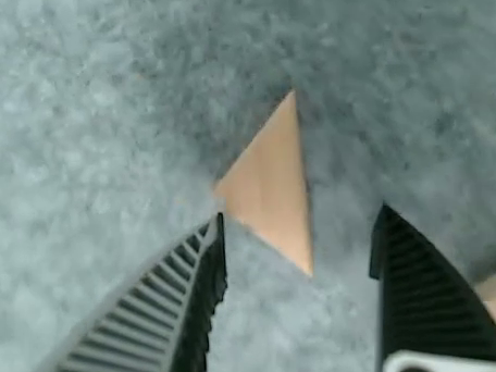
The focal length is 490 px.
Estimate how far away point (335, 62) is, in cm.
13.0
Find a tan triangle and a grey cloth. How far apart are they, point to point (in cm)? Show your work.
Tan triangle: at (269, 186), depth ≈ 13.7 cm
Grey cloth: at (95, 32), depth ≈ 13.8 cm
Gap across the image ≈ 6.5 cm
Depth gap = 13.8 − 13.7 = 0.1 cm
Total distance = √(gap across the image² + depth gap²) = √(6.5² + 0.1²) = 6.5 cm
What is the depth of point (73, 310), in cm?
15.4
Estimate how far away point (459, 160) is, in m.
0.13
